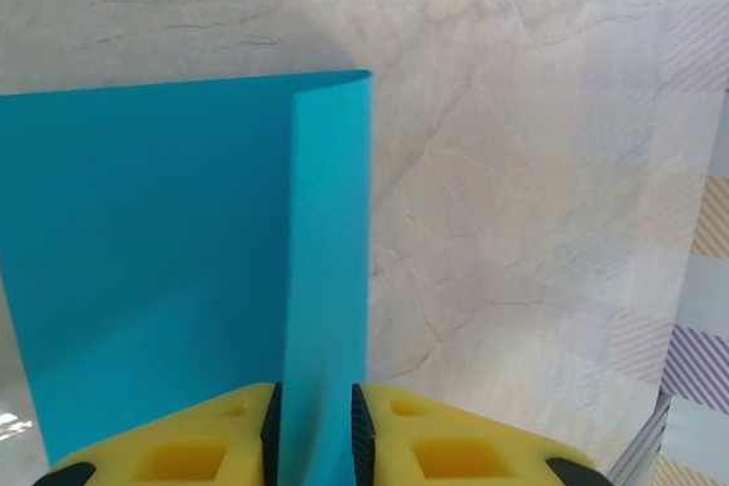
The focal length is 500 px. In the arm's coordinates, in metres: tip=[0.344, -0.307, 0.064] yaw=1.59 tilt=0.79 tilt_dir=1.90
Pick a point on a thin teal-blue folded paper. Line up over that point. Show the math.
Thin teal-blue folded paper: at (144, 257)
Where the gripper would land: (200, 336)
Offset right in the picture: about -0.013 m
Offset up in the picture: about 0.023 m
Picture right, in the arm's axes = (cos(yaw), sin(yaw)) = (cos(1.59), sin(1.59)) = (-0.019, 1.000)
Picture up, in the arm's axes = (-sin(yaw), cos(yaw)) = (-1.000, -0.019)
Move = offset right * picture right + offset up * picture up = -0.013 * (-0.019, 1.000) + 0.023 * (-1.000, -0.019) = (-0.023, -0.013) m
Goal = tip + move = (0.344, -0.307) + (-0.023, -0.013) = (0.321, -0.320) m
Length of the move = sqrt((-0.023)^2 + (-0.013)^2) = 0.026 m
Lined up already (within 0.02 m)? 0.026 >= 0.02, so no
